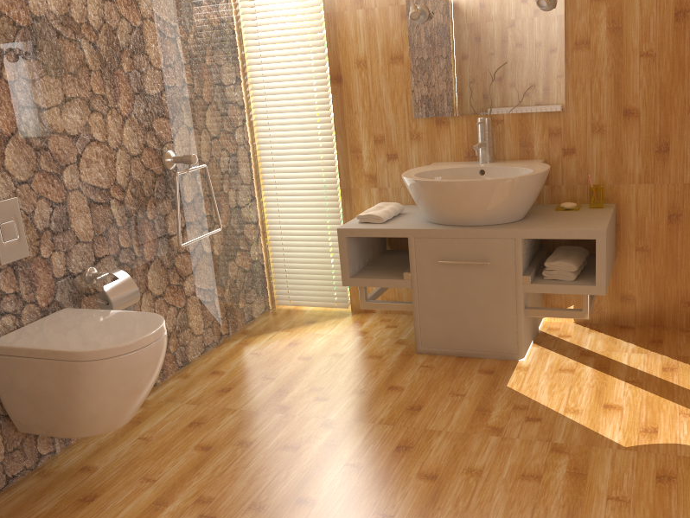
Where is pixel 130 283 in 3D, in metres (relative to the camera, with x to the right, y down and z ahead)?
(-0.80, 0.09, 2.89)

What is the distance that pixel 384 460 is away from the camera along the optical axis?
2.52 m

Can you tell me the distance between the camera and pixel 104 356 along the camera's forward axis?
2318 millimetres

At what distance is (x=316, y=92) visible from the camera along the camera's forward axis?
3770mm

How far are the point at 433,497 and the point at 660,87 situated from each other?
199cm

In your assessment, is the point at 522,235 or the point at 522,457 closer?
the point at 522,457

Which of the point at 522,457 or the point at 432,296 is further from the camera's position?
the point at 432,296

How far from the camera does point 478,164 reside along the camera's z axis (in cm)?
345

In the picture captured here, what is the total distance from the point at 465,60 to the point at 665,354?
5.05ft

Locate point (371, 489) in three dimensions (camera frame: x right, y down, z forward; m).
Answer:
(0.08, 0.72, 2.35)

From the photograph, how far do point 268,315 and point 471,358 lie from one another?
127 centimetres

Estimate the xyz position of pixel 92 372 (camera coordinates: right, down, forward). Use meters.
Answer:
(-0.76, 0.34, 2.32)

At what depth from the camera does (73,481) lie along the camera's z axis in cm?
258

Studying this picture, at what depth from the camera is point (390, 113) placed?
3663mm

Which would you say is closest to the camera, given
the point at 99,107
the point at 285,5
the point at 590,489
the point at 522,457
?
the point at 590,489

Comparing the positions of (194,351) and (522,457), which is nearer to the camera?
(522,457)

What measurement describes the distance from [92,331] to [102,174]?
2.40 feet

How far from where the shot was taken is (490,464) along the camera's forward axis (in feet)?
7.96

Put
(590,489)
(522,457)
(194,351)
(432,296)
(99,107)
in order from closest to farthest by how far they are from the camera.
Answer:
(590,489), (522,457), (99,107), (432,296), (194,351)

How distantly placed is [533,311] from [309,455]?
115cm

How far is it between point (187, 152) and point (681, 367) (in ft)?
7.46

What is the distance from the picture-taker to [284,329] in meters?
3.87

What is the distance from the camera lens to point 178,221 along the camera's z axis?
320cm
